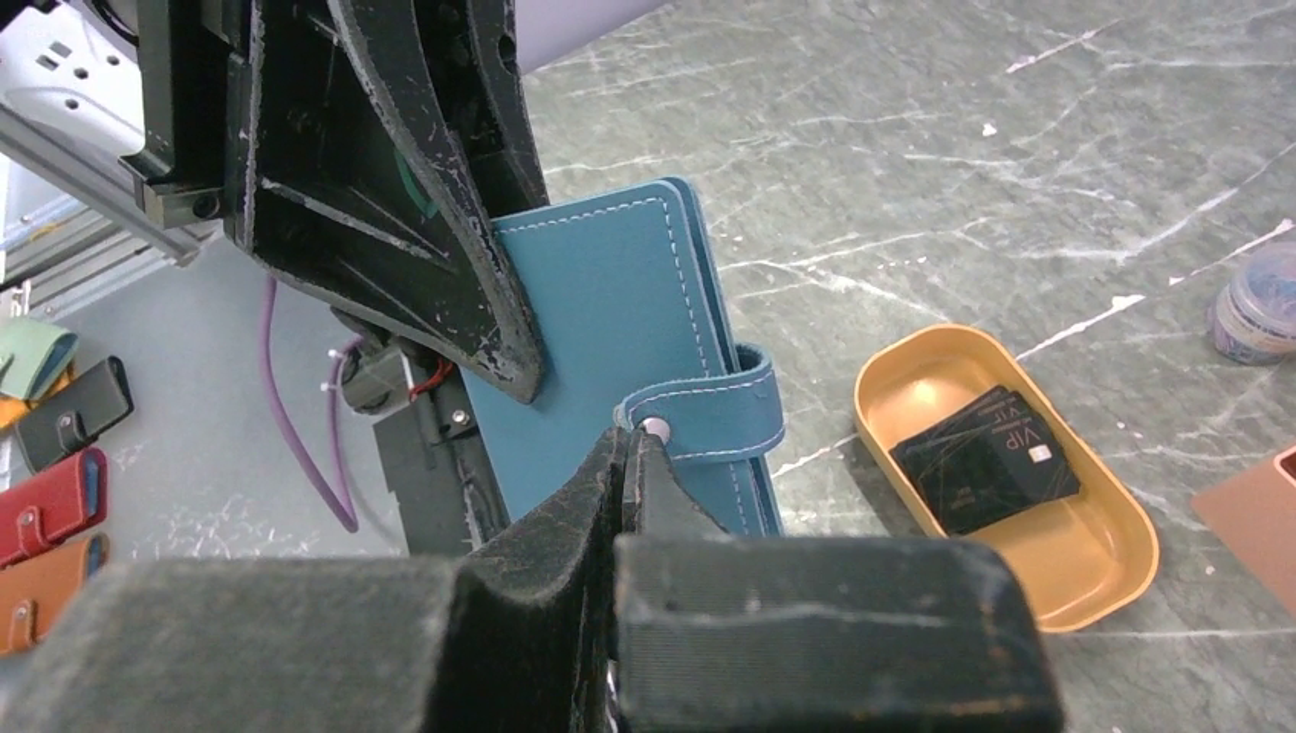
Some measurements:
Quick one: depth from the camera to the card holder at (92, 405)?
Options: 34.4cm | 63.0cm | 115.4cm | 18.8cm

63.0cm

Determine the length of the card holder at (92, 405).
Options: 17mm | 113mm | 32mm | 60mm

113mm

